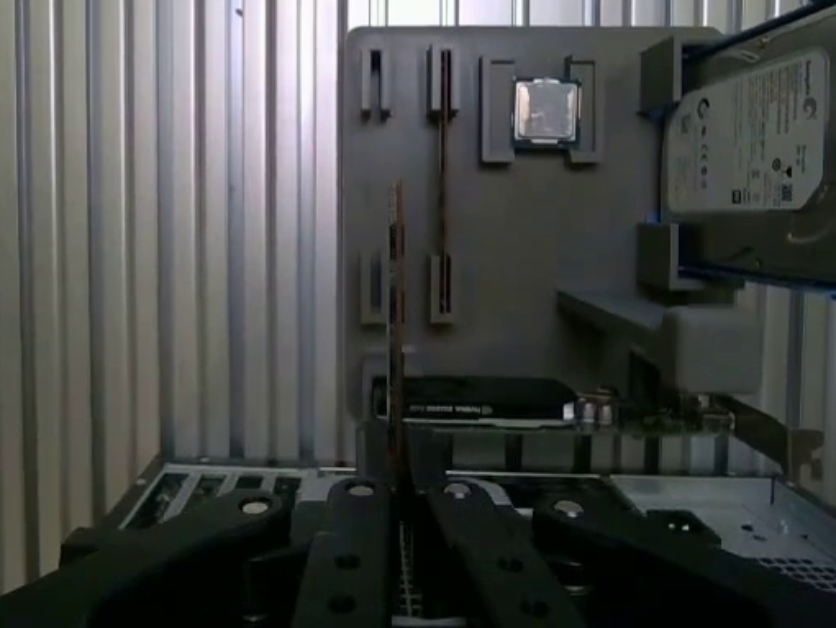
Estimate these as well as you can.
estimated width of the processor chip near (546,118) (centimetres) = 3.5
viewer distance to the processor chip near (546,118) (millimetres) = 338
